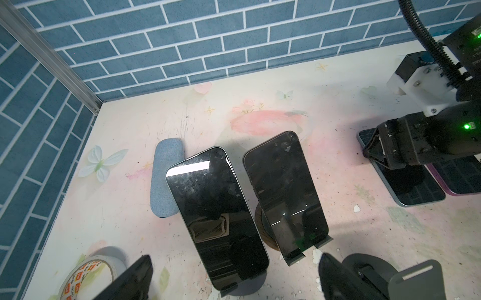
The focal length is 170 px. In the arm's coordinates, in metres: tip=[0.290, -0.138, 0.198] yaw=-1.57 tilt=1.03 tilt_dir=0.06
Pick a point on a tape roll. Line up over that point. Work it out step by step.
Tape roll: pixel (97, 271)
Going straight down, the gripper lands at: (242, 269)
Offset right in the image ~ -0.250 m
Offset up in the image ~ 0.004 m
Image right, in the arm's axes = (cos(yaw), sin(yaw)) = (cos(-1.57), sin(-1.57)) = (0.001, -1.000)
Image up, in the arm's axes = (-sin(yaw), cos(yaw)) = (1.000, 0.001)
Move = offset right * image right + offset up * image up = -0.250 * (0.001, -1.000) + 0.004 * (1.000, 0.001) = (0.004, 0.250) m
Target = tip + move = (0.290, -0.138) + (0.004, 0.250) = (0.294, 0.112) m
Length of the move = sqrt(0.004**2 + 0.250**2) = 0.250 m
Lined up before moving (within 0.02 m)? 0.250 >= 0.02, so no
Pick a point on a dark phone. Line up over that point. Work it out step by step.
Dark phone: pixel (203, 183)
Going straight down, the gripper lands at: (242, 269)
Offset right in the image ~ -0.037 m
Offset up in the image ~ 0.073 m
Image right, in the arm's axes = (cos(yaw), sin(yaw)) = (cos(-1.57), sin(-1.57)) = (0.001, -1.000)
Image up, in the arm's axes = (-sin(yaw), cos(yaw)) = (1.000, 0.001)
Move = offset right * image right + offset up * image up = -0.037 * (0.001, -1.000) + 0.073 * (1.000, 0.001) = (0.073, 0.037) m
Target = tip + move = (0.290, -0.138) + (0.073, 0.037) = (0.363, -0.101) m
Length of the move = sqrt(0.073**2 + 0.037**2) = 0.082 m
Lined up before moving (within 0.02 m)? 0.082 >= 0.02, so no
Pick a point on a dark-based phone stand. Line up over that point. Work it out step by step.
Dark-based phone stand: pixel (363, 271)
Going straight down, the gripper lands at: (242, 269)
Offset right in the image ~ 0.161 m
Offset up in the image ~ -0.003 m
Image right, in the arm's axes = (cos(yaw), sin(yaw)) = (cos(-1.57), sin(-1.57)) = (0.001, -1.000)
Image up, in the arm's axes = (-sin(yaw), cos(yaw)) = (1.000, 0.001)
Move = offset right * image right + offset up * image up = 0.161 * (0.001, -1.000) + (-0.003) * (1.000, 0.001) = (-0.003, -0.161) m
Target = tip + move = (0.290, -0.138) + (-0.003, -0.161) = (0.287, -0.299) m
Length of the move = sqrt((-0.003)**2 + (-0.161)**2) = 0.161 m
Lined up before moving (within 0.02 m)? 0.161 >= 0.02, so no
